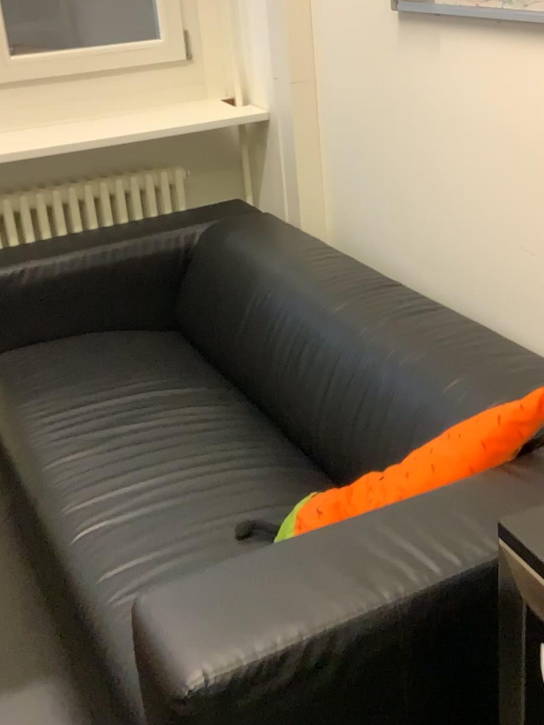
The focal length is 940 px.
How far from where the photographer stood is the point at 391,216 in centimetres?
216

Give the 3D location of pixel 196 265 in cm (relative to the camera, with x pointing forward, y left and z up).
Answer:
(255, 20, 26)

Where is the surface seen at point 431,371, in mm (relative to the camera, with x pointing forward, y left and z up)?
(1706, -287, -15)

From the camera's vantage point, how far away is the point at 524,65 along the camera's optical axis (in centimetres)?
156

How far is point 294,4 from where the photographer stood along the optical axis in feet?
7.45

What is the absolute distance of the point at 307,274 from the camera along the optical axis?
218 centimetres

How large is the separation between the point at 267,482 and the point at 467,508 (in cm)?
57

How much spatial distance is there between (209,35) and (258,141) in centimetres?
37

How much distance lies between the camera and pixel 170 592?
3.98ft

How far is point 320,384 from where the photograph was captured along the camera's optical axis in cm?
190

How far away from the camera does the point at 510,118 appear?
1644 mm

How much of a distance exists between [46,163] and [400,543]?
1.82 metres

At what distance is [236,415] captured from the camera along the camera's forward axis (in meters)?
2.12

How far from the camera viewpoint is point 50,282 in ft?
8.04

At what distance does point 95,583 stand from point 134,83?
176 centimetres

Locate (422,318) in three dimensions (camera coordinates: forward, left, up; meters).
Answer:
(1.90, -0.30, 0.09)
